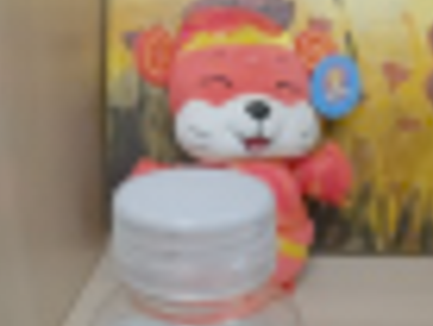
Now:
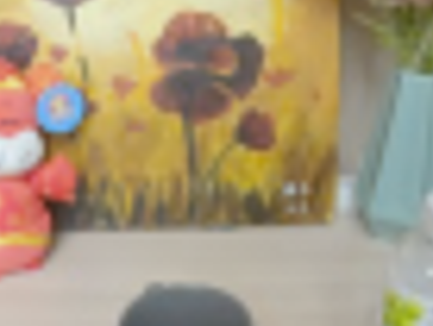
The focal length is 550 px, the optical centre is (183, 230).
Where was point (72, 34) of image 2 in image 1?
[336, 6]
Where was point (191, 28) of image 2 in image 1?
out of view
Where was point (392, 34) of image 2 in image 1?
out of view
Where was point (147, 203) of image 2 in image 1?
[413, 220]
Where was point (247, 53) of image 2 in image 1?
out of view
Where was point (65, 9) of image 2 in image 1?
out of view
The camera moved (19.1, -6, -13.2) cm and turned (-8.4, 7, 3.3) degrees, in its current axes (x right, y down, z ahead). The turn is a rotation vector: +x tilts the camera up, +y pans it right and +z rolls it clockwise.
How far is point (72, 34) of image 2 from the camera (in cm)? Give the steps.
Same point in image 1: (336, 6)
Lens distortion: too large to triangulate
Estimated depth ≈ 56.3 cm
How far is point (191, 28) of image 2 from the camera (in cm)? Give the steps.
Same point in image 1: out of view, so can't triangulate
Estimated depth ≈ 56.1 cm
